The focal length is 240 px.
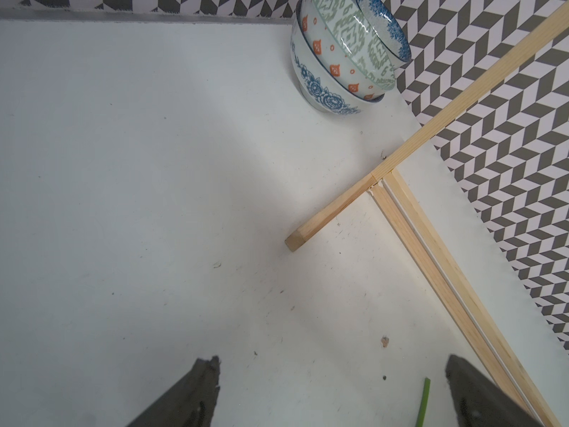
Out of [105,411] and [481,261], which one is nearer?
[105,411]

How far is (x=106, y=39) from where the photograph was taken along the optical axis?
229 mm

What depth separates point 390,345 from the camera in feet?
0.74

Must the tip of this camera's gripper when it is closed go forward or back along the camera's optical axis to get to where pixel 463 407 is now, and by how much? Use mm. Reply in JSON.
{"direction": "back", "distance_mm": 25}

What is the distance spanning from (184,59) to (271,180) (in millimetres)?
138

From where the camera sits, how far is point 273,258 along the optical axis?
209mm

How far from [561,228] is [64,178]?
2.144 feet

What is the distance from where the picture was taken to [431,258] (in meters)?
0.26

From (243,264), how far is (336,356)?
0.11m

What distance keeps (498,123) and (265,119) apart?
39.3 cm

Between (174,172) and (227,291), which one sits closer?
(227,291)

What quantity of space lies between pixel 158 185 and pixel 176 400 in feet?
0.50

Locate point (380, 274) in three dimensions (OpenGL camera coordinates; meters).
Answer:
(0.112, -0.065, -0.258)

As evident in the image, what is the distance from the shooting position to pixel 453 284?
246 millimetres

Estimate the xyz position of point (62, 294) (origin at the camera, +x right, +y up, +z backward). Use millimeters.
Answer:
(-118, -41, -146)

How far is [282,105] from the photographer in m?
0.29

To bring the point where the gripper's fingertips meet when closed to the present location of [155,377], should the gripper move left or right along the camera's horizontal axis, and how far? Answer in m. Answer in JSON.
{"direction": "left", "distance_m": 0.089}

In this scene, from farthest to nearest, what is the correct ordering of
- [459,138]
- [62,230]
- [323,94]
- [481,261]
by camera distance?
1. [459,138]
2. [481,261]
3. [323,94]
4. [62,230]

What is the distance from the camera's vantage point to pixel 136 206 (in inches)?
7.13

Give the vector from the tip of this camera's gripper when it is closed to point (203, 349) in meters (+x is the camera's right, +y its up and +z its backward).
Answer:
(-0.066, -0.028, -0.070)

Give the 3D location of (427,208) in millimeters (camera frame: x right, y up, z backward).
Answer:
(235, 8, -362)

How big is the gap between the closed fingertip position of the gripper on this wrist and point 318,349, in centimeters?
11.6

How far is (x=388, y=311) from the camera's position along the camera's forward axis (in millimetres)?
242

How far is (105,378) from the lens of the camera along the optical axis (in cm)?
13.8

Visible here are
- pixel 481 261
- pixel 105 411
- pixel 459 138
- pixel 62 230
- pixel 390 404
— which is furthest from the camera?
pixel 459 138

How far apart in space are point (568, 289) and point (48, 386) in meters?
0.71
